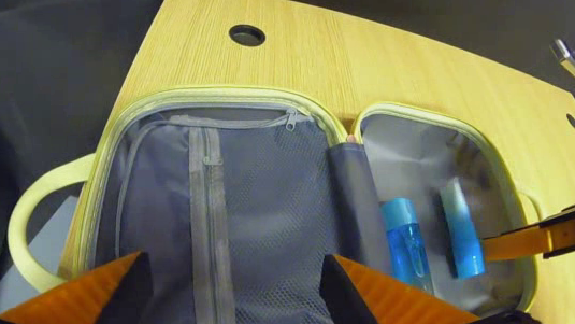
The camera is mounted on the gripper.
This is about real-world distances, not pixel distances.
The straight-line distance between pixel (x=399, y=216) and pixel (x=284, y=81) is 26.7 centimeters.
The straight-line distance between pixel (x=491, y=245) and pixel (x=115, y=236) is 40.3 centimeters.
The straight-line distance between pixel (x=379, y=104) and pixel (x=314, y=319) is 27.5 centimeters.
